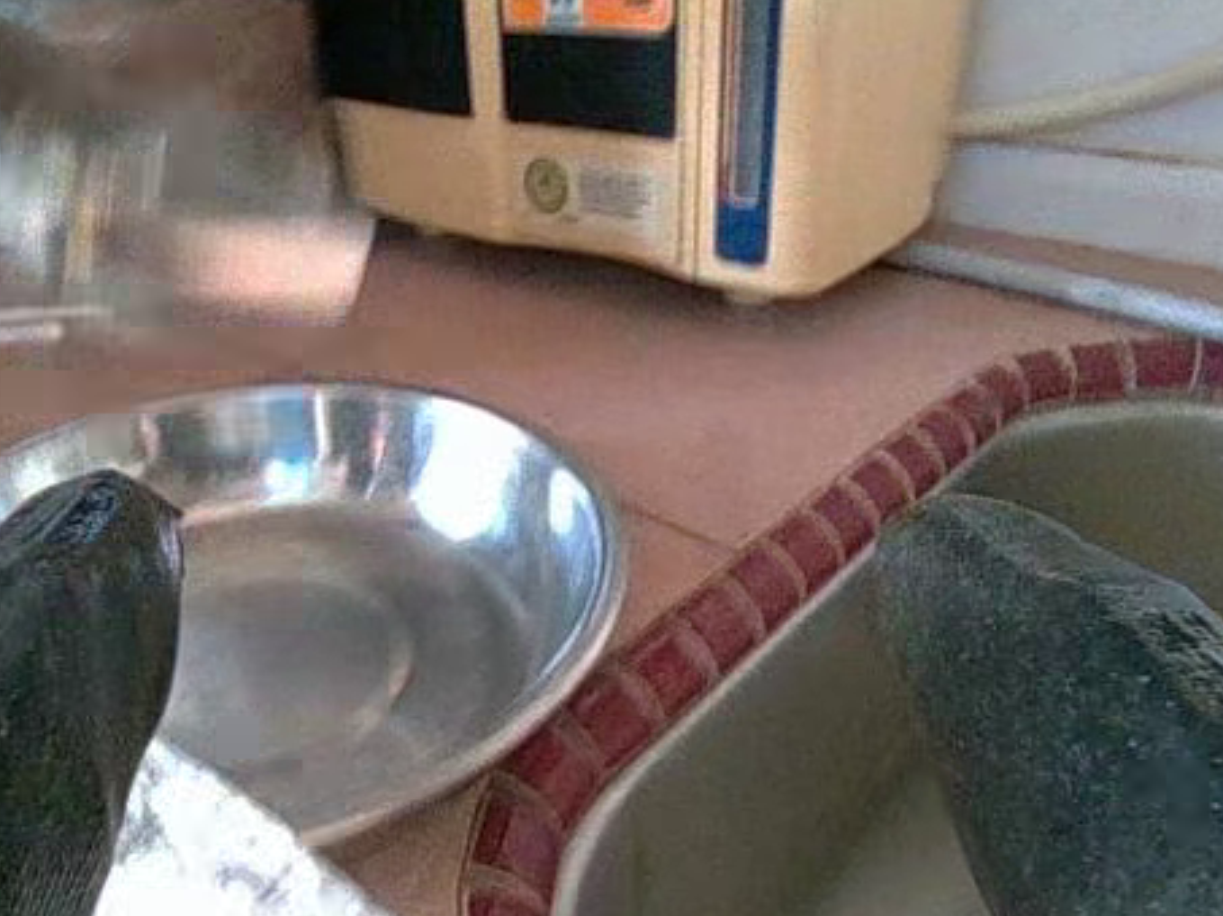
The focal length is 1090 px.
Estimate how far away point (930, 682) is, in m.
0.092
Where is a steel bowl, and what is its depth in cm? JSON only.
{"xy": [406, 582], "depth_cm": 25.6}
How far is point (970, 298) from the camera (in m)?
0.377
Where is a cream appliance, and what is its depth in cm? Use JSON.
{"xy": [670, 60], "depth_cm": 32.6}
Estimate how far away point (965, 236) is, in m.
0.427
